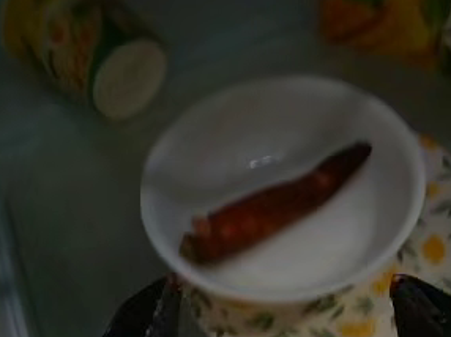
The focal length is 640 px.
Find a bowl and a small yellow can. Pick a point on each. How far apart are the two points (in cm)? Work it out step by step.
Bowl: pixel (253, 136), depth ≈ 29.5 cm
Small yellow can: pixel (63, 24), depth ≈ 29.1 cm
Offset in the image plane ≈ 10.1 cm
Depth offset = 29.5 - 29.1 = 0.4 cm
Straight-line distance = √(offset in the image plane² + depth offset²) = √(10.1² + 0.4²) = 10.1 cm
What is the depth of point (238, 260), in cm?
27.5
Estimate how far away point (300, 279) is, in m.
0.268
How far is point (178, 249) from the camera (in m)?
0.267
